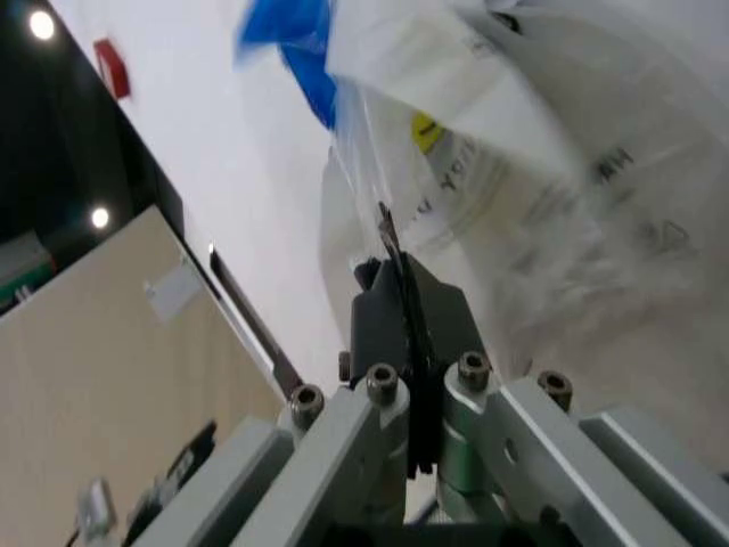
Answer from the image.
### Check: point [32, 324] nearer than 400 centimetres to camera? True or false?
true

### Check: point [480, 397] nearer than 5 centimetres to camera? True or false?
false

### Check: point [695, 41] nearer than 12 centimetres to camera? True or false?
false

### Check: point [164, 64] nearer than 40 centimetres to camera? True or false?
false

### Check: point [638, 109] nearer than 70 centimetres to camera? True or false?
true

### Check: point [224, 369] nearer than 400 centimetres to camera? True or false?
true

